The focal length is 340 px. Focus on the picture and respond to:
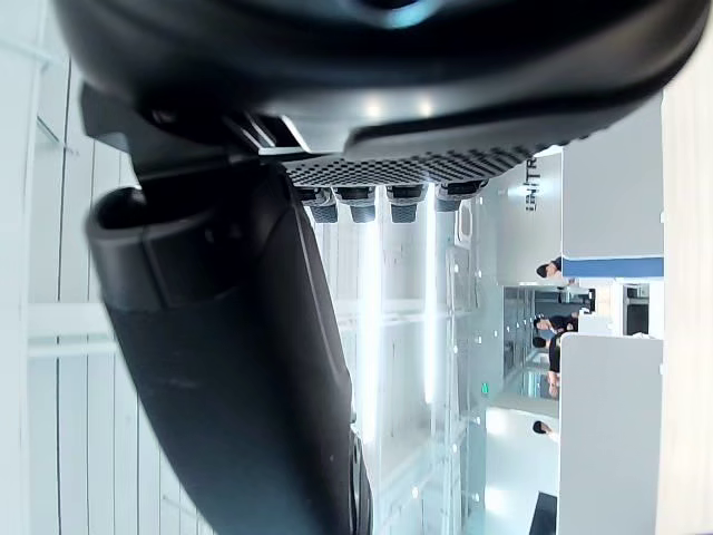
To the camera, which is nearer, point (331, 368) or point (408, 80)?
point (408, 80)

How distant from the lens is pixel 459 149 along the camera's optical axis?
6.4 centimetres

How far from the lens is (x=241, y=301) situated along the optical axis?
0.052m

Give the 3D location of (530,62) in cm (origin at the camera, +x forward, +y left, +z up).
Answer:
(4.4, -2.2, 2.7)

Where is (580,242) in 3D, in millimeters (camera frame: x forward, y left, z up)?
(1072, -691, 93)

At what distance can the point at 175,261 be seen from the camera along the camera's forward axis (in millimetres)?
48

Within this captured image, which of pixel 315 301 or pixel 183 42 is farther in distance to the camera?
pixel 315 301

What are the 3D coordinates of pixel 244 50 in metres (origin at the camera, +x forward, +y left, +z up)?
(0.043, 0.015, 0.028)

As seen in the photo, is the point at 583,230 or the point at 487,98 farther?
the point at 583,230

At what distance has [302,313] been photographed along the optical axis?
0.063m

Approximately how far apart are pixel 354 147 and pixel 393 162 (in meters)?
0.019

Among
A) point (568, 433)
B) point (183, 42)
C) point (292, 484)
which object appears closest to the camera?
point (183, 42)

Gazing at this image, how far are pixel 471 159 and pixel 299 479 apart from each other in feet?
0.240

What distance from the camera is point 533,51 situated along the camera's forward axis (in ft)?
0.140

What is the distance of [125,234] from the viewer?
48 millimetres

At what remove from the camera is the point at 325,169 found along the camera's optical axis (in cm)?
8.3

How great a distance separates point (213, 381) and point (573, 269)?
1241 millimetres

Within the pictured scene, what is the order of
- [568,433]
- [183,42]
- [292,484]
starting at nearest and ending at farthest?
1. [183,42]
2. [292,484]
3. [568,433]

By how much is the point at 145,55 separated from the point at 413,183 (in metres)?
0.078

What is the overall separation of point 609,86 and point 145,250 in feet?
0.225

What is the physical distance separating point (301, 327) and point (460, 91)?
1.82 inches

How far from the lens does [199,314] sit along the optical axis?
0.051 meters

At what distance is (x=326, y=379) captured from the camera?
70mm
